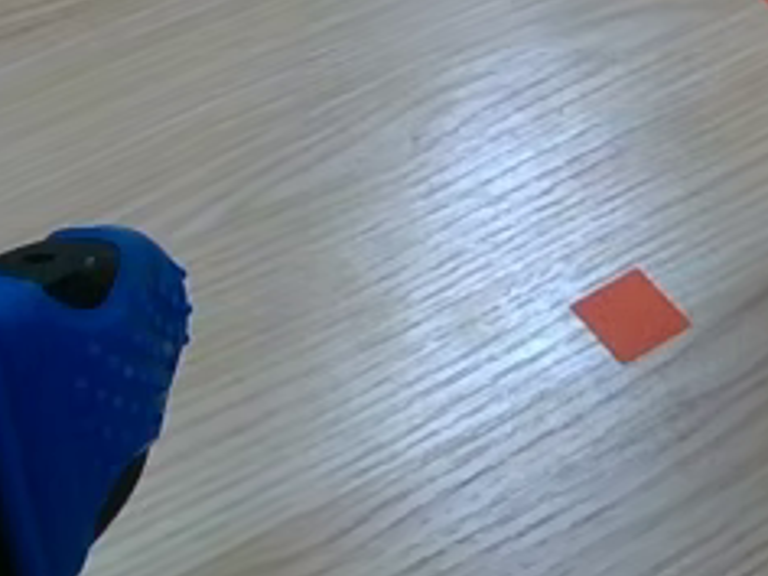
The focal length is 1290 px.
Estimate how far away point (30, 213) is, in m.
0.29
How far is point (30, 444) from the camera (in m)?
0.10
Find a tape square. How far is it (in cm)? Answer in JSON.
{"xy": [626, 314], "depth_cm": 28.3}
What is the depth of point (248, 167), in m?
0.30
